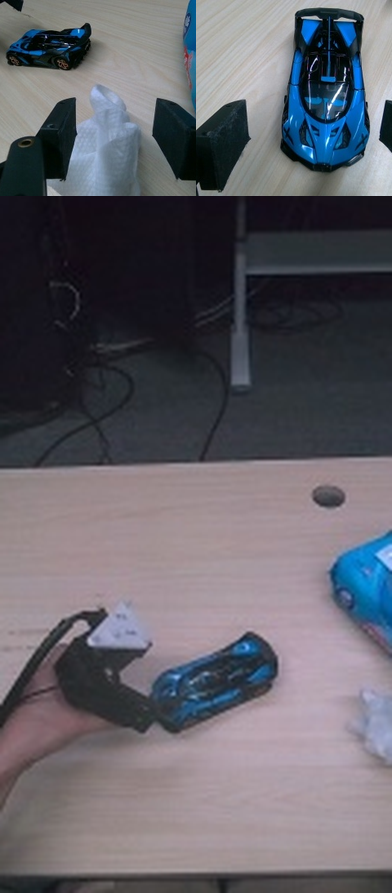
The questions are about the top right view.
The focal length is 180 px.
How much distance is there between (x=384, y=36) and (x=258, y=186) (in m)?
0.20

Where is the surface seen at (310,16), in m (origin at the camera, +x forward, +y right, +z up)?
(0.179, 0.017, 0.083)

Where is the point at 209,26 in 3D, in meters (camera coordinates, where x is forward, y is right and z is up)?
(0.219, -0.103, 0.088)

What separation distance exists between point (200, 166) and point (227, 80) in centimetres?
12.7

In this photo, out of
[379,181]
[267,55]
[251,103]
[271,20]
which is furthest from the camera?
[271,20]

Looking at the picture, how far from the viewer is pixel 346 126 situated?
0.13 m

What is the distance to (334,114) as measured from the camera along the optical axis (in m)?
0.14

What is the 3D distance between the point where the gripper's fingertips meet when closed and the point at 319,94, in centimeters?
3.2

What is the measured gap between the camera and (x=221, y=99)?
172mm

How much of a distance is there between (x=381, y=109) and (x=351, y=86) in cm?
4.3

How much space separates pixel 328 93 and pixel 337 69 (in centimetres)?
2.4

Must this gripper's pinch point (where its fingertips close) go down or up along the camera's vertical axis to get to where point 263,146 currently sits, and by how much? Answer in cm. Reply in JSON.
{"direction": "down", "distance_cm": 3.4}

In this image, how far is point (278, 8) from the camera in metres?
0.23

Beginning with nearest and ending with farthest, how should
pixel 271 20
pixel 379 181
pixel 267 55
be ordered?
pixel 379 181, pixel 267 55, pixel 271 20

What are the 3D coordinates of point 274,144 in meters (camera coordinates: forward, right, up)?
(0.151, -0.016, -0.040)

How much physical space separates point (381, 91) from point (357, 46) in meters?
0.05

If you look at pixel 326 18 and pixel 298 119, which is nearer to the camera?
pixel 298 119

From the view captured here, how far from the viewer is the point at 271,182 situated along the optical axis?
138 mm

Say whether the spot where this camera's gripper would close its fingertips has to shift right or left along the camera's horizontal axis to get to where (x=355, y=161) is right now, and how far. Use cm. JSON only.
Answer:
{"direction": "right", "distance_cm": 3.4}

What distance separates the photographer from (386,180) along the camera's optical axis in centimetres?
13.5

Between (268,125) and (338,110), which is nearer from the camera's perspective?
(338,110)

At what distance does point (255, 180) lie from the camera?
0.456 ft

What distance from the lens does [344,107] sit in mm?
138

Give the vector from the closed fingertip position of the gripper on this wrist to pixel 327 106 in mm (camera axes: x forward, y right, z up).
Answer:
(26, 14, 1)

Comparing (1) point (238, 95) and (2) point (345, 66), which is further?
(1) point (238, 95)

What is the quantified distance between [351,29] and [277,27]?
0.298ft

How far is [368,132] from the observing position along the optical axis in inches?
5.25
